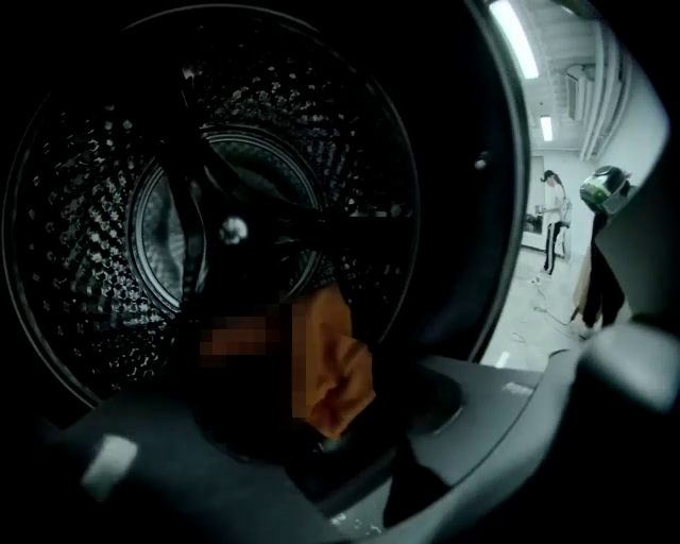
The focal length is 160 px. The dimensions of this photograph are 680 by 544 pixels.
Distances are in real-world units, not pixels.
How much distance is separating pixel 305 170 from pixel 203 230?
0.300 metres

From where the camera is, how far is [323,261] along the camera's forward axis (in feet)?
1.593

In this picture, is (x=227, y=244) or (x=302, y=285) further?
(x=302, y=285)

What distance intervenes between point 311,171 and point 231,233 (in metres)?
0.270

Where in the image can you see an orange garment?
[338,367]

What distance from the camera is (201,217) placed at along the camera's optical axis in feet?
0.946

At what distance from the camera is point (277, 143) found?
13.31 inches

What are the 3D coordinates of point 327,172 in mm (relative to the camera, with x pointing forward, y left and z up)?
(354, 20, 236)

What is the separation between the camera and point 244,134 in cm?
29.4

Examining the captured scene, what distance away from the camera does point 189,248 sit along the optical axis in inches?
11.61

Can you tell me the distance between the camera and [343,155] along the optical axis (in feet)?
0.921

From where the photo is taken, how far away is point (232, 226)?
0.368 m

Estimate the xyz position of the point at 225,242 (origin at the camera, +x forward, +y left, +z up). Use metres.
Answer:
(0.366, 0.286, 0.071)

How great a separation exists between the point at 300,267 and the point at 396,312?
0.373 m

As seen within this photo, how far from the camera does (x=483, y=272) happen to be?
0.100 meters

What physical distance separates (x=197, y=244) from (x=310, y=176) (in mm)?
338
